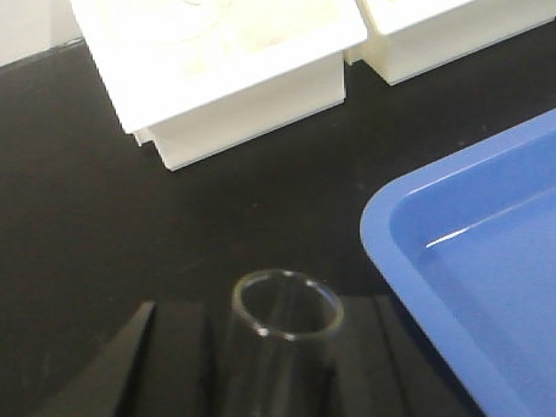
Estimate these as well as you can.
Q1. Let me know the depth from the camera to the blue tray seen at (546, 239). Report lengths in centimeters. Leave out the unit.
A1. 29.4

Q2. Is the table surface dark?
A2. Yes, it is.

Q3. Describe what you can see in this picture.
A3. A dark gripper with a round-rimmed object at its tip is over a black surface, with white box-like items at the top and part of a blue tray on the right.

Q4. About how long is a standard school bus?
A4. About 10 to 12 metres.

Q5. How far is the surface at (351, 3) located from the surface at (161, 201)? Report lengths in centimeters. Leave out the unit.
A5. 16.8

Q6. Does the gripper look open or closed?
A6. It looks closed.

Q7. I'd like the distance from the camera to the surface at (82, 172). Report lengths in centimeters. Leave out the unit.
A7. 42.3

